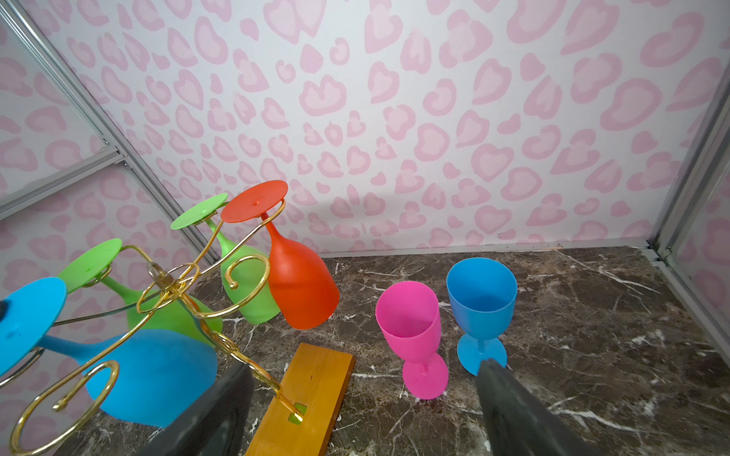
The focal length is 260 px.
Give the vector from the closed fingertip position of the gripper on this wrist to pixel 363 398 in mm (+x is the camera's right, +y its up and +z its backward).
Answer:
(2, -212, -330)

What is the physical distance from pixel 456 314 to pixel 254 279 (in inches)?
10.88

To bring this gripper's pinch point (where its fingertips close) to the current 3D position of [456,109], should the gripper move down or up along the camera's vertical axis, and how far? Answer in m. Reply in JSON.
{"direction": "up", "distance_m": 0.252}

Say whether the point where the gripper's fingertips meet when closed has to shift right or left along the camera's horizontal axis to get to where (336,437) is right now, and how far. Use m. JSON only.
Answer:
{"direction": "left", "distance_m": 0.040}

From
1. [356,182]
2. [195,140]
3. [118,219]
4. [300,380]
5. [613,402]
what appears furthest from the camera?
[118,219]

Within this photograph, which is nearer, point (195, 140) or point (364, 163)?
point (364, 163)

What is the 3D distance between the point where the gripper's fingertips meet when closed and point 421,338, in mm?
230

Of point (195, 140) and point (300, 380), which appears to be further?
point (195, 140)

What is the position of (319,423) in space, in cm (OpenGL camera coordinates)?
(-6.7, -28.2, -39.6)

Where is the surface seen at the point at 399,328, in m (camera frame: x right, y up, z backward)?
(0.055, -0.138, -0.379)

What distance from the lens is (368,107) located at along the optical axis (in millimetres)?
495

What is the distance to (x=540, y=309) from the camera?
44.6cm

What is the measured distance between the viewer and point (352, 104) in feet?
1.641

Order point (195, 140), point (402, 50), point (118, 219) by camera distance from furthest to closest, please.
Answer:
point (118, 219) → point (195, 140) → point (402, 50)

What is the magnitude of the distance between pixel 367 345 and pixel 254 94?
533 millimetres

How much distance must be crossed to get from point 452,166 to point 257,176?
0.479 meters

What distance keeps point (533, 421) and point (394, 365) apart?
0.423 m

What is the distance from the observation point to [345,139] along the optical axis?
0.546 m

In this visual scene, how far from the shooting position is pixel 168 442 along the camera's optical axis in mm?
60

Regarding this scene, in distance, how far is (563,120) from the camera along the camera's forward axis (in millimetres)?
427

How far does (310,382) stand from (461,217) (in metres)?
0.444

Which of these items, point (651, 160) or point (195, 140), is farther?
point (195, 140)

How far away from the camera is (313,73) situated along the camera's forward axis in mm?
485

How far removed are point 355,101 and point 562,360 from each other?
534mm

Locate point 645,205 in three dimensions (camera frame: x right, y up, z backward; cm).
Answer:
(52.5, 4.3, -47.3)

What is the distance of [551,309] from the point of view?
1.446 feet

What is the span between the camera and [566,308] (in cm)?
43.5
